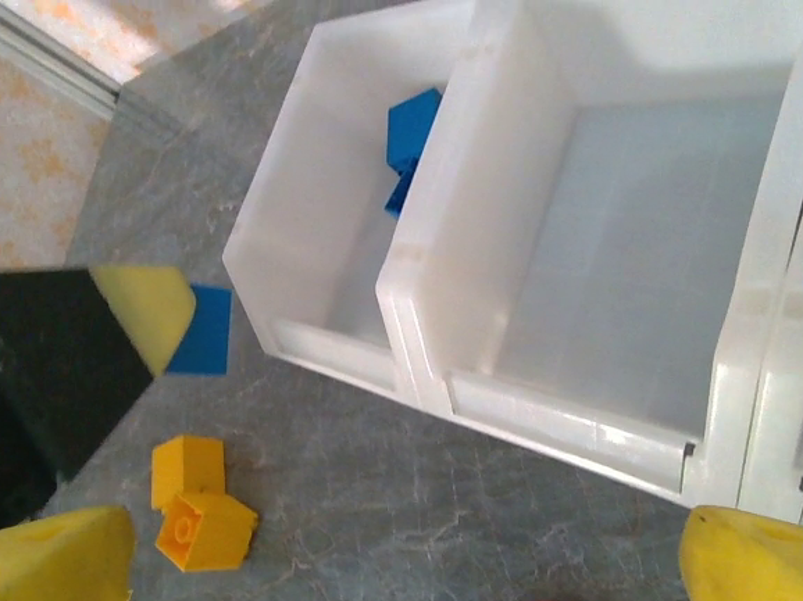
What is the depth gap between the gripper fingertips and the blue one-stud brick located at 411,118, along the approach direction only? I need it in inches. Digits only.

9.8

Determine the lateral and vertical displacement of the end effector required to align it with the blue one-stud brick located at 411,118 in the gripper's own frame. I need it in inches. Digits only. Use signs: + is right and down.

(0.1, -1.8)

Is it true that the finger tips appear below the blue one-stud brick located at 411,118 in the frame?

Yep

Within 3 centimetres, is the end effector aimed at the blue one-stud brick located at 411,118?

Nope

